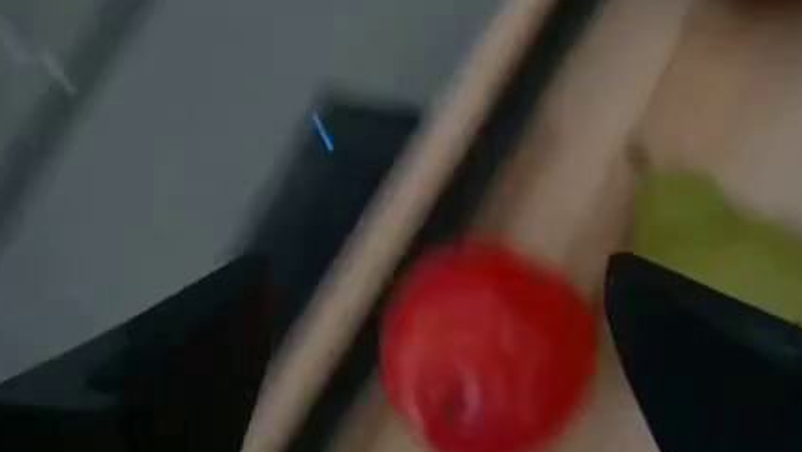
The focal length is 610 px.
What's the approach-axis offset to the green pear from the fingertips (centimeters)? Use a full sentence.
The gripper's remaining advance to be level with the green pear is 7.8 cm.
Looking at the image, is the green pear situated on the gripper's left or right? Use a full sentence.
The green pear is positioned to the gripper's right.
